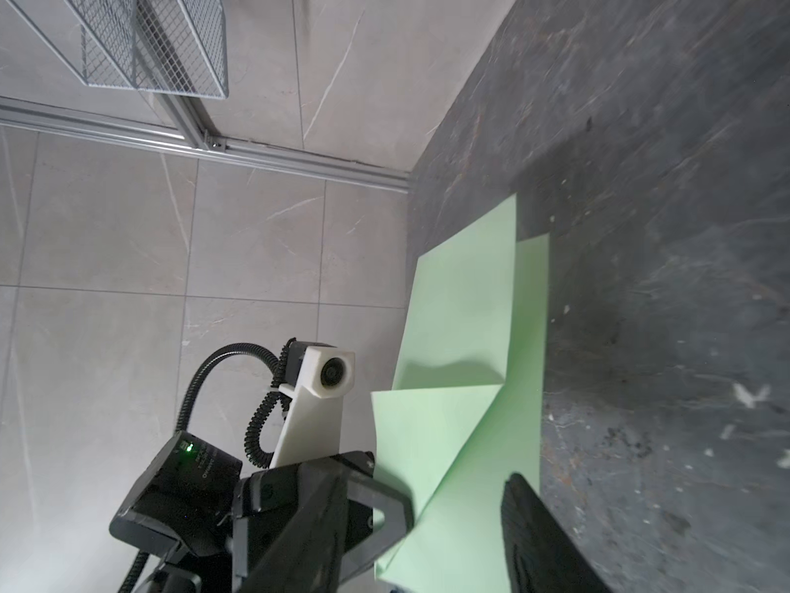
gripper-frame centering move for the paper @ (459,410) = 0.7 in to the right, 1.2 in down
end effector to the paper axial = 2.3 in
